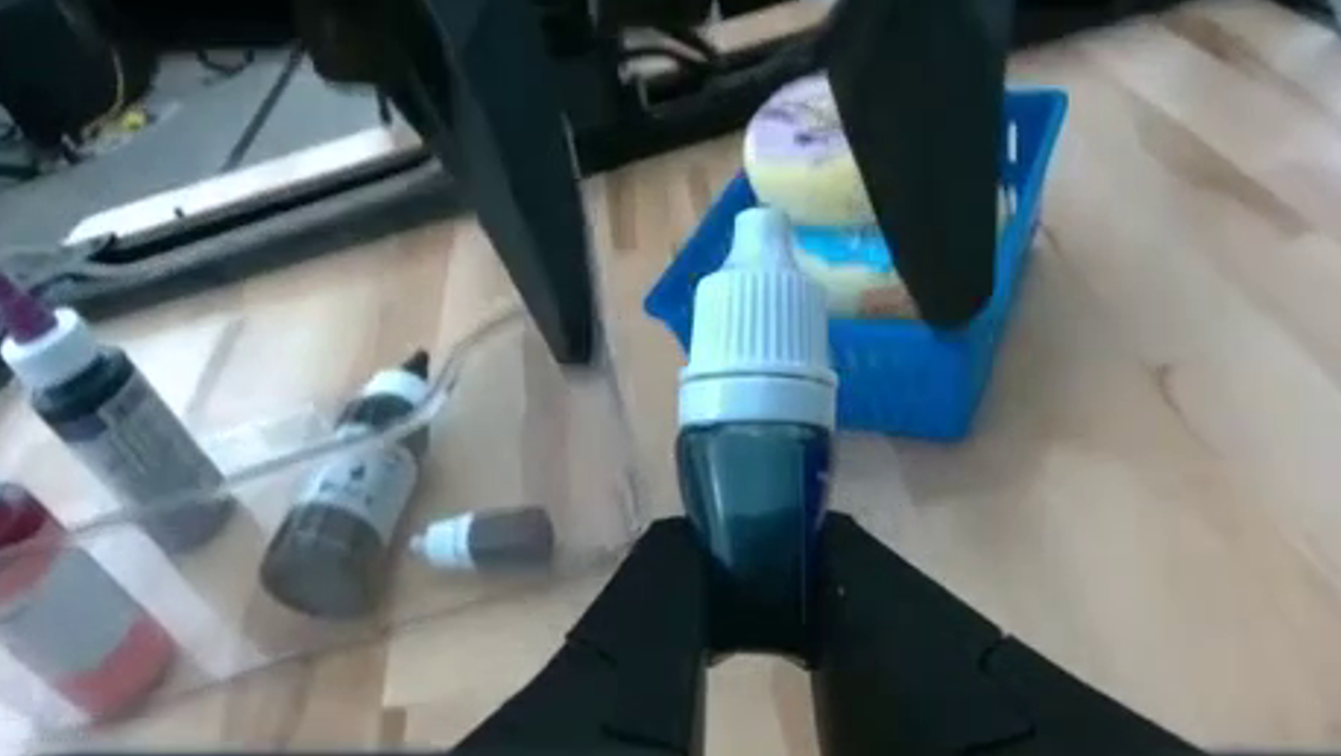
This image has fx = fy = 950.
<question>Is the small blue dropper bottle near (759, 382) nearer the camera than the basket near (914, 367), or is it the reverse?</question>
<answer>The small blue dropper bottle is closest.</answer>
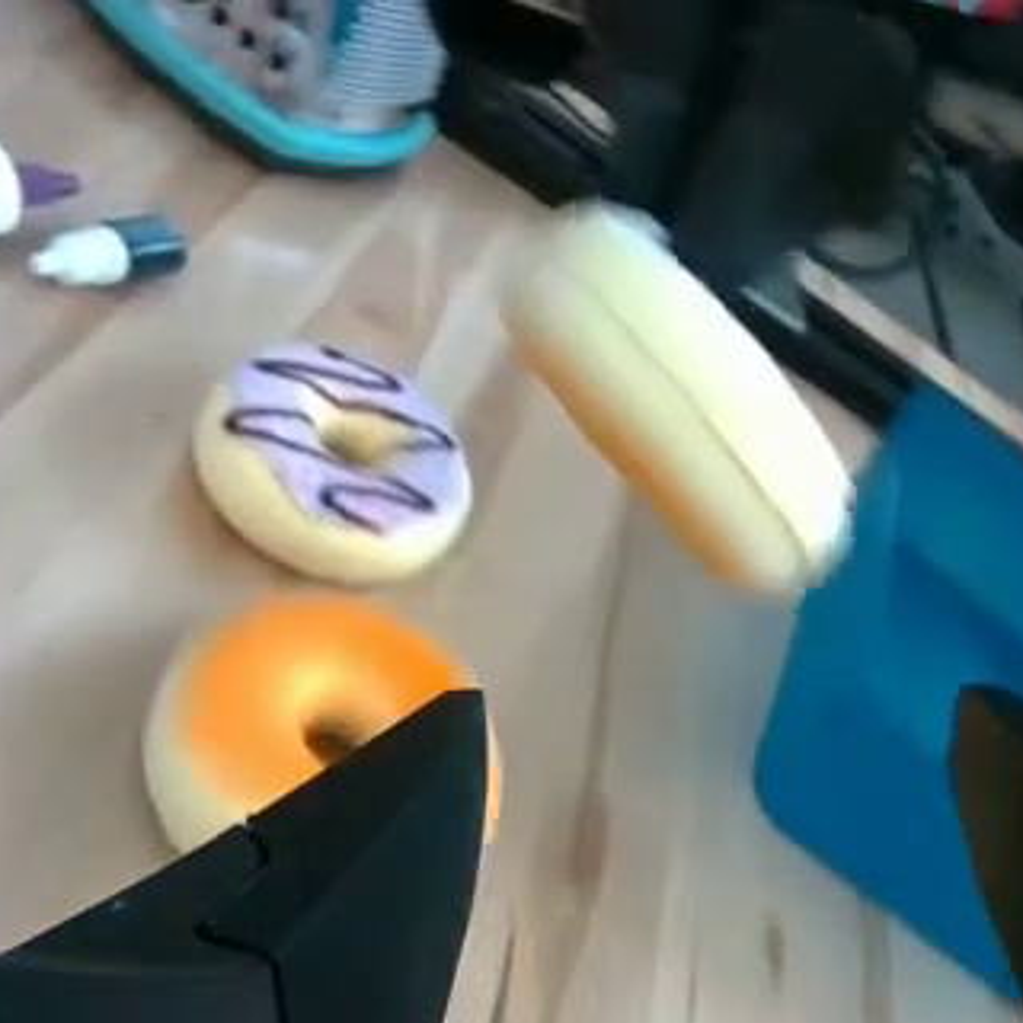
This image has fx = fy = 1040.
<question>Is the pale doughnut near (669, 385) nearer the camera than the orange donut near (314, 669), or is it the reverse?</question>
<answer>The pale doughnut is closest.</answer>
